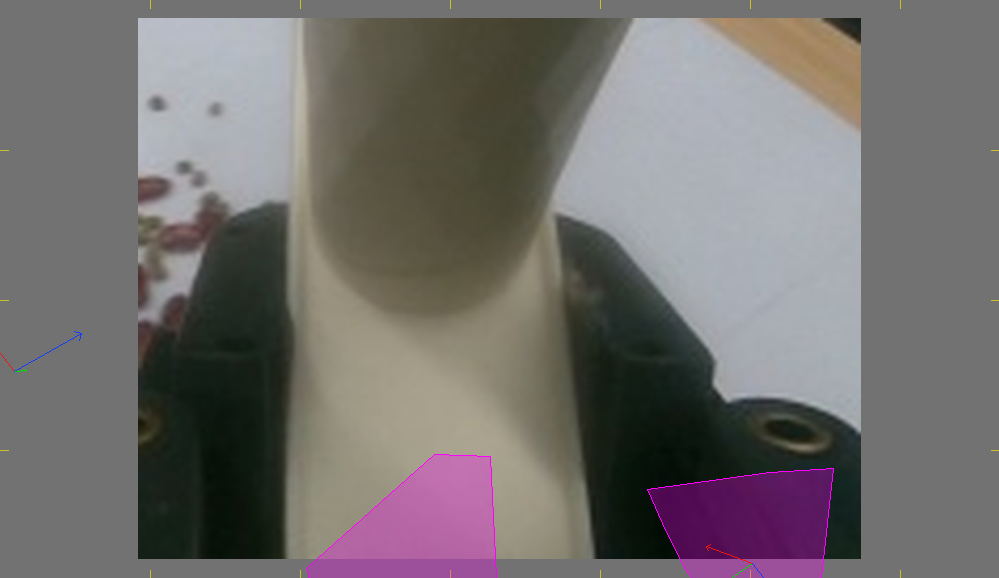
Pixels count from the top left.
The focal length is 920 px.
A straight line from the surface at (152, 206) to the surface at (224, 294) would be 7.6 inches long.
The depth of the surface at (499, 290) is 3.8 inches.
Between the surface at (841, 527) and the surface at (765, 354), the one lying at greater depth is the surface at (765, 354).
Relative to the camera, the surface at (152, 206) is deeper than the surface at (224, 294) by 6.9 inches.
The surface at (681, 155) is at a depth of 13.8 inches.
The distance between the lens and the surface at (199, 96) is 11.7 inches.
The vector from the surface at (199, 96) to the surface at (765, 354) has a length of 7.8 inches.
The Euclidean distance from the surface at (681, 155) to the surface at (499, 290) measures 10.5 inches.
